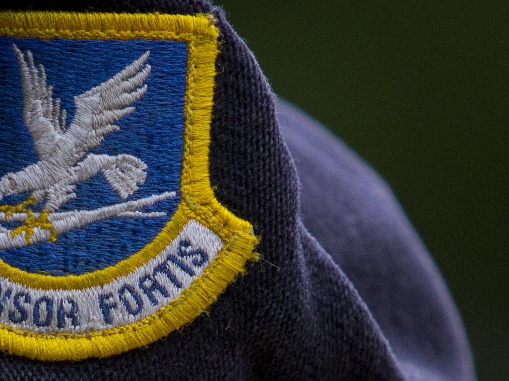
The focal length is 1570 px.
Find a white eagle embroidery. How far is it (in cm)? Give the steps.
Position in the image: (67, 158)
Opposite edges: (2, 248), (147, 51)
Apparent span = sqrt((147 - 2)^2 + (248 - 51)^2) = 245 px
True span ≈ 4.0 cm
Distance from the camera = focal length * true span / apparent span = 1570 * 4.0 / 245 = 25.6 cm
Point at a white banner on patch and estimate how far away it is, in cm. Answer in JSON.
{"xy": [62, 302], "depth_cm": 25.8}
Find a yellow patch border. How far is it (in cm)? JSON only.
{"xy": [185, 210], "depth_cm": 25.8}
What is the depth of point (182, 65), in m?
0.258
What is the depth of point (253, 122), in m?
0.261
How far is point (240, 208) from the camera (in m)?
0.260
